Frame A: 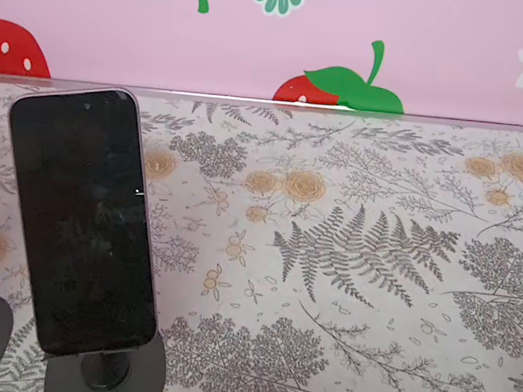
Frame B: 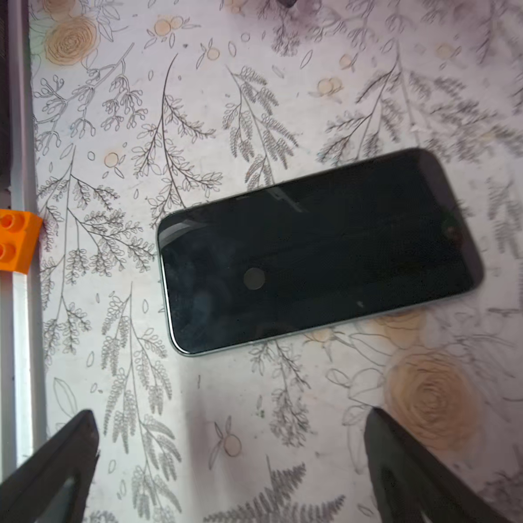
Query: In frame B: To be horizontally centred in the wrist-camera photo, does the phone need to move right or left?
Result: left
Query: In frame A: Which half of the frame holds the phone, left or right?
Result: left
